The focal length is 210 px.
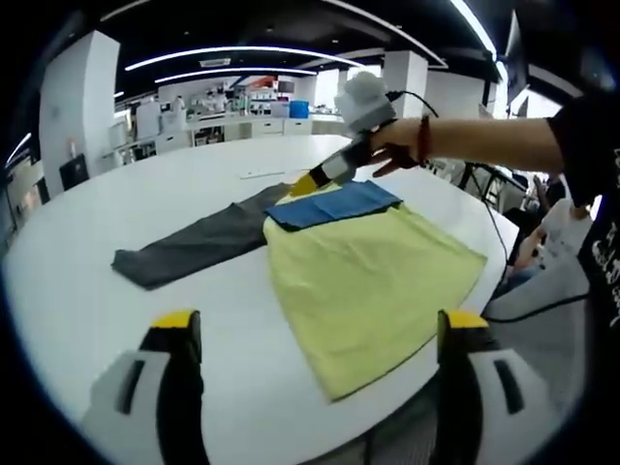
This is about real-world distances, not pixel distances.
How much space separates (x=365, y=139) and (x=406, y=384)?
0.960 ft

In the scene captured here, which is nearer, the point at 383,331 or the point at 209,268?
the point at 383,331

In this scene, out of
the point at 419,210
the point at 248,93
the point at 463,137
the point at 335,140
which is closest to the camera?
the point at 463,137

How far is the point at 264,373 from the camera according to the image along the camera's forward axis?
15.2cm

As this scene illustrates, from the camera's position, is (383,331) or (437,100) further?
(437,100)

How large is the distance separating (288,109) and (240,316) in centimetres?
288.8

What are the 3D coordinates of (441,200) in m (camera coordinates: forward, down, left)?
(0.532, -0.087, -0.372)

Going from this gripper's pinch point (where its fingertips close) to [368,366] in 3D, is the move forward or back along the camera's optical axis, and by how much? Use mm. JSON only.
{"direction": "forward", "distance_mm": 40}

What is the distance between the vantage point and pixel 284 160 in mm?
680

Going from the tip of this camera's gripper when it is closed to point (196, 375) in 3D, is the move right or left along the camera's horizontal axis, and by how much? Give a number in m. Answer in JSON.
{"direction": "left", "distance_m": 0.046}

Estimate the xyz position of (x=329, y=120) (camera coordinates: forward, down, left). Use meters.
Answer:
(2.775, -1.630, -0.180)

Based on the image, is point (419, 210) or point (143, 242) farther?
point (419, 210)

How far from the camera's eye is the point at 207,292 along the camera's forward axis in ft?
0.729

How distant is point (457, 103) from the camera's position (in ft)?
10.272

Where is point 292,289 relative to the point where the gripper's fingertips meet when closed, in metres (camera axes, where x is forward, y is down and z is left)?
(0.117, 0.023, 0.029)

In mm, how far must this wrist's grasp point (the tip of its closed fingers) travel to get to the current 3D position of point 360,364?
103

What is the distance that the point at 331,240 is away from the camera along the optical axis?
32.7cm

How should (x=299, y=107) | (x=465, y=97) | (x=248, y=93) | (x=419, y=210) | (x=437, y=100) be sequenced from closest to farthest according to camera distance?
1. (x=419, y=210)
2. (x=299, y=107)
3. (x=465, y=97)
4. (x=437, y=100)
5. (x=248, y=93)

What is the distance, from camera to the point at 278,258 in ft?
0.929

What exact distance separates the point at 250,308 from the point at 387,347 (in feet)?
0.521

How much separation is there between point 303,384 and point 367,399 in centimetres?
6.2

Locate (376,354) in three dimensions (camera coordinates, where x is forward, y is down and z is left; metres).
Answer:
(0.176, 0.129, -0.060)

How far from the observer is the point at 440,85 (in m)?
3.281

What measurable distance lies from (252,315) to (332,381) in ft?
0.369

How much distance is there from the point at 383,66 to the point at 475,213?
537.5cm

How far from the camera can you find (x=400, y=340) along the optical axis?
7.42 inches

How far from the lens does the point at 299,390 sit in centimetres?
14.1
